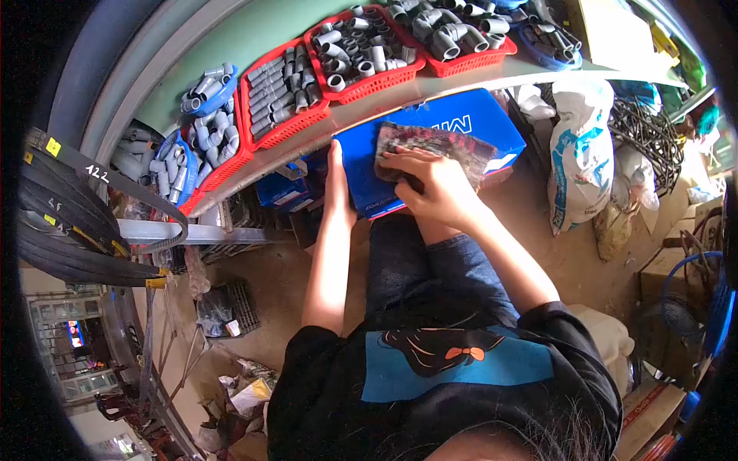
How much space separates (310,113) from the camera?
1.333ft

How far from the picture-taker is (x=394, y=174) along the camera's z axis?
31.7cm

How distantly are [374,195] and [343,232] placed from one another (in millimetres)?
72

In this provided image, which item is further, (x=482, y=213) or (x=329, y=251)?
(x=329, y=251)

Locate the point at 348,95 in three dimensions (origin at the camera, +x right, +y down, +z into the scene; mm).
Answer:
(-62, -257, 395)

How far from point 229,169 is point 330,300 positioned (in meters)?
0.39

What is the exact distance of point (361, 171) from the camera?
348mm

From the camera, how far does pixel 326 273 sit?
0.36 metres

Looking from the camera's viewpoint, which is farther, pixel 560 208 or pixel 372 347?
pixel 560 208

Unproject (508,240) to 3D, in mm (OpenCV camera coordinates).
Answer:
(170, 14, 283)

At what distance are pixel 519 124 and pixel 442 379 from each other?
3.397 ft

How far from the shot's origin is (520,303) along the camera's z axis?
0.984 feet

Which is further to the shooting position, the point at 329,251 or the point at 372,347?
the point at 329,251

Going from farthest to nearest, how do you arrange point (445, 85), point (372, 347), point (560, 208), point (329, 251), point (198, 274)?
point (198, 274), point (560, 208), point (445, 85), point (329, 251), point (372, 347)

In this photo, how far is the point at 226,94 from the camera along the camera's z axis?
40.9 cm

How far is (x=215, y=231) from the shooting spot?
1.634 ft

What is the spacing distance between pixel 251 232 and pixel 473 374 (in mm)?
684

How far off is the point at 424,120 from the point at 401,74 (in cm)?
13.2

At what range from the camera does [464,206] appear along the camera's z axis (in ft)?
0.89

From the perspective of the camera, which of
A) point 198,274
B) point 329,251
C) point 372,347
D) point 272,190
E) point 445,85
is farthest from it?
point 198,274

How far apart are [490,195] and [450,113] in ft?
2.63

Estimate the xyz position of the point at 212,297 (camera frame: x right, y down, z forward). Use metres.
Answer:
(-0.928, 0.370, 1.022)

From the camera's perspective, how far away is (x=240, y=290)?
3.652 ft
